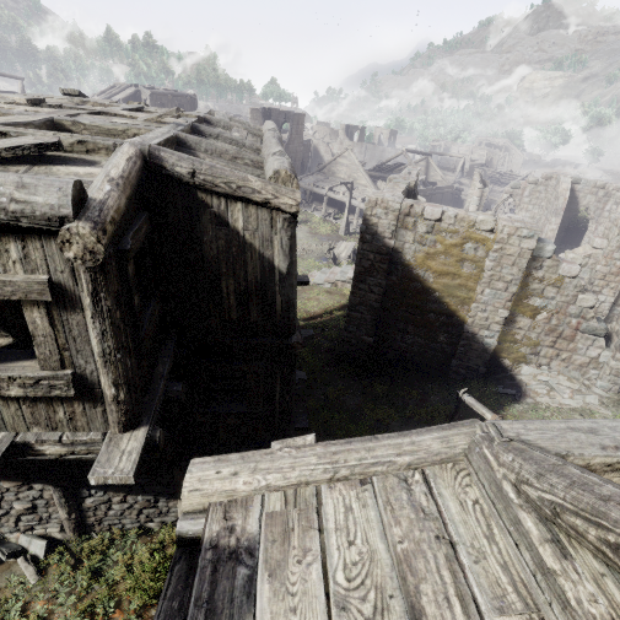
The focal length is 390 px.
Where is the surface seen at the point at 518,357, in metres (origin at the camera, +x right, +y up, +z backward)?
(8.36, -1.93, -15.23)

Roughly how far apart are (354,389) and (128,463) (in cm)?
1209

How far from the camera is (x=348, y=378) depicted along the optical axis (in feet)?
55.0

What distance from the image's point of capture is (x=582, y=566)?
6.53ft

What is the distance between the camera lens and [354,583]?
2242 mm

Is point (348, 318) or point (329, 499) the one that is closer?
point (329, 499)

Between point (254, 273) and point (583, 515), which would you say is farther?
point (254, 273)

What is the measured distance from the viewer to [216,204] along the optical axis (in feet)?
20.9

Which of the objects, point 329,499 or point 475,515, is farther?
point 329,499

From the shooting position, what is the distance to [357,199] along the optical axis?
122ft

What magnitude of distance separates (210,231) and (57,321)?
275 cm

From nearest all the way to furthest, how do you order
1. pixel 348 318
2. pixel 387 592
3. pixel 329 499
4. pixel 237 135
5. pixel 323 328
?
pixel 387 592 < pixel 329 499 < pixel 237 135 < pixel 348 318 < pixel 323 328

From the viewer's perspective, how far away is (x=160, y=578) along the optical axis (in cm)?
792

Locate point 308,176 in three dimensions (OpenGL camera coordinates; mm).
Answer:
(-5, 14161, -42785)

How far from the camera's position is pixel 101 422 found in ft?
16.6

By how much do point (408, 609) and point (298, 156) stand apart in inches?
2582

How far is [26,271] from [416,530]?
4382mm

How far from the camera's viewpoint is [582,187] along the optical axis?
92.9ft

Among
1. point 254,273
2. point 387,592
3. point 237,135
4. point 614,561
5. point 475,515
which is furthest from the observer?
point 237,135

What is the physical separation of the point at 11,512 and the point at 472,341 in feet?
48.6

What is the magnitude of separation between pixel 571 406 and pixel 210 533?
49.7 ft

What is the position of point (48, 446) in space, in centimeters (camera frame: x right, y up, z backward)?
(-327, -172, -500)

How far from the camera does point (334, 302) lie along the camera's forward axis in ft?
78.4
